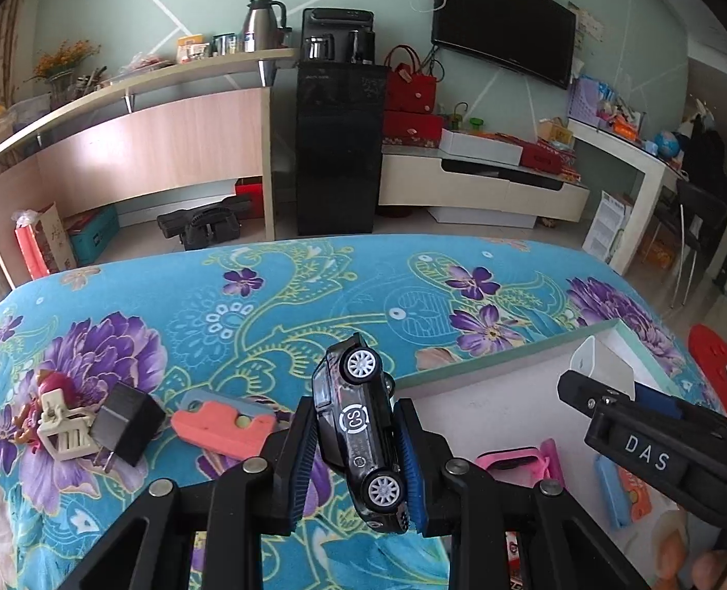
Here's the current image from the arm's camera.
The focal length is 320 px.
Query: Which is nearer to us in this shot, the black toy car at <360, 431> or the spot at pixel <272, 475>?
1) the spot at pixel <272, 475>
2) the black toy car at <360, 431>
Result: 1
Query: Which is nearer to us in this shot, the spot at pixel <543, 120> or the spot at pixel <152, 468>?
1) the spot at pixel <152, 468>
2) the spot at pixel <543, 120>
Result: 1
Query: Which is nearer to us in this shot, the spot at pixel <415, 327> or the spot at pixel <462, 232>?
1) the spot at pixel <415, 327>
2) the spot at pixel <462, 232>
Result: 1
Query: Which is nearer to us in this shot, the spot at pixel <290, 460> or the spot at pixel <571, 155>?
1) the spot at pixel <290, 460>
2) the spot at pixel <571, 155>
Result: 1
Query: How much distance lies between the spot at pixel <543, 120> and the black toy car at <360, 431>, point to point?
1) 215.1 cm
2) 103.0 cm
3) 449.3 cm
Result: 1
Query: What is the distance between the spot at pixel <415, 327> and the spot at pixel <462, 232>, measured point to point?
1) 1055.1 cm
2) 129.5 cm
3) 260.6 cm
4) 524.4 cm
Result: 2
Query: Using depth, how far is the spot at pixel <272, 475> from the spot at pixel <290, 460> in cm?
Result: 0.7 cm
